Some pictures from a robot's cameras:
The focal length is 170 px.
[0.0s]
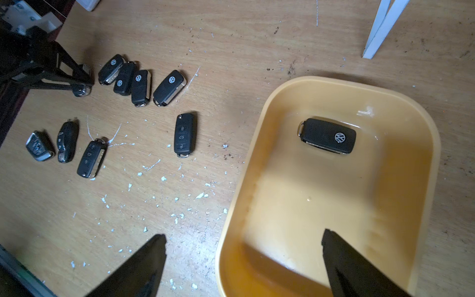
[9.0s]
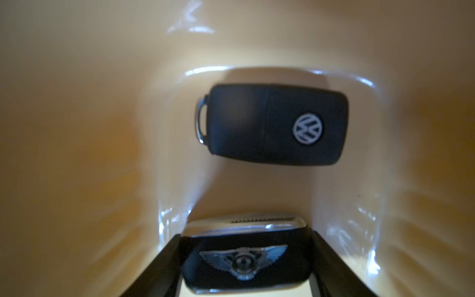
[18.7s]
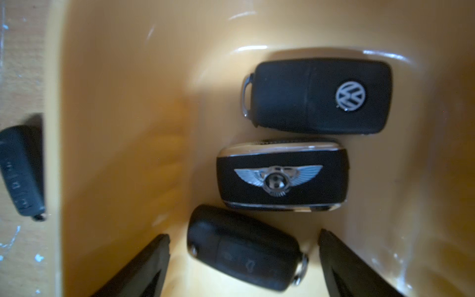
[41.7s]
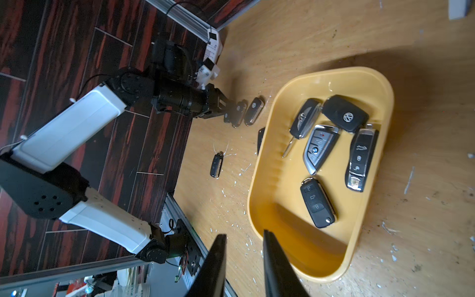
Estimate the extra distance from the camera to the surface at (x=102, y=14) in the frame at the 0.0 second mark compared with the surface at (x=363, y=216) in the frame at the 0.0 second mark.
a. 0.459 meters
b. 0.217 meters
b
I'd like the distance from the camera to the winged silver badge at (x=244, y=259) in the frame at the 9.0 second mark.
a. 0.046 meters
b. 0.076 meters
b
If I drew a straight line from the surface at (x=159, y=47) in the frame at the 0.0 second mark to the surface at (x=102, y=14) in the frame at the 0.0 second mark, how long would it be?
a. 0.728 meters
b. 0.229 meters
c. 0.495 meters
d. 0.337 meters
b
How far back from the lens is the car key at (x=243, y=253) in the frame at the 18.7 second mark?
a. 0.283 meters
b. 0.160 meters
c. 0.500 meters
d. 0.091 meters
d
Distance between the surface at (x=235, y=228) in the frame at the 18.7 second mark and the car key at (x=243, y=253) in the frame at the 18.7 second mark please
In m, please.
0.012 meters.
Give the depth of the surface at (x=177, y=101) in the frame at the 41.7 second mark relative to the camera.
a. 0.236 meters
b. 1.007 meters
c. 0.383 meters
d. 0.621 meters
c
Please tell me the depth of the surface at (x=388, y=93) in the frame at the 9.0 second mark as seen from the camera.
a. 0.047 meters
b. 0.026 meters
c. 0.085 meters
c
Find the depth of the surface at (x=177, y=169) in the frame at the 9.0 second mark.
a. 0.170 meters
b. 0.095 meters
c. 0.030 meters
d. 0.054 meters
b
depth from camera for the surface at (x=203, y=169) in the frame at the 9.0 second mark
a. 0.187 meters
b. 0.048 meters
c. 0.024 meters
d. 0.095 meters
d
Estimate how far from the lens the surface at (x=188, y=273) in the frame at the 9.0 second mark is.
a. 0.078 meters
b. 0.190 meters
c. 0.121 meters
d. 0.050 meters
a
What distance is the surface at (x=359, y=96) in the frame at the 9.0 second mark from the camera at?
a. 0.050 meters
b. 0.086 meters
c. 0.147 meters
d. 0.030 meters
b
